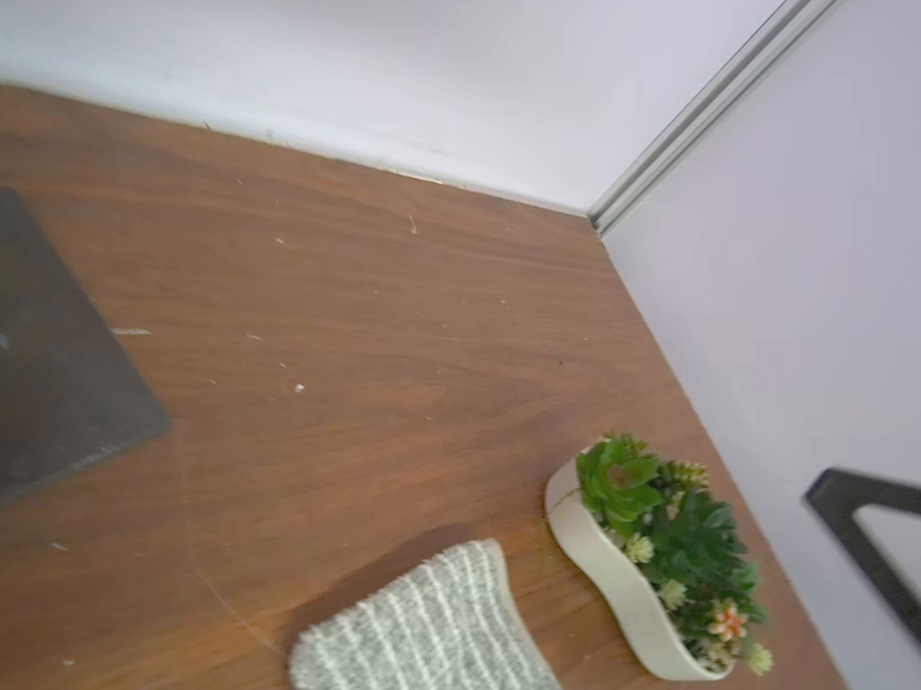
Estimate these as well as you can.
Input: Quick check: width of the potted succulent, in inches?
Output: roughly 3.7 in
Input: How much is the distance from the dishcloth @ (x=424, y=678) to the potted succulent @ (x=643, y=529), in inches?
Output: roughly 6.4 in
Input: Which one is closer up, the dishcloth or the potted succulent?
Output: the dishcloth
